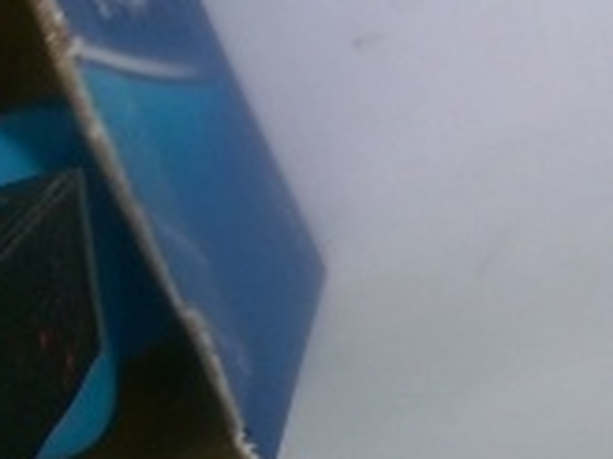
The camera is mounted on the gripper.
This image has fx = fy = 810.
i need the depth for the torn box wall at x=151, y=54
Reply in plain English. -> That's 8.6 in.
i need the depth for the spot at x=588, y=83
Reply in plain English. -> That's 12.5 in.
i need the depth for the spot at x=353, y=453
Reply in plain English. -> That's 14.4 in.
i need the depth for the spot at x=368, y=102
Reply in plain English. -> That's 12.7 in.
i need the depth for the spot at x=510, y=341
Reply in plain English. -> That's 13.7 in.
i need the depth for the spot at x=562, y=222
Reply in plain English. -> That's 13.1 in.
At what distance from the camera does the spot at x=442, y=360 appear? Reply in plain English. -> 13.8 in from the camera.
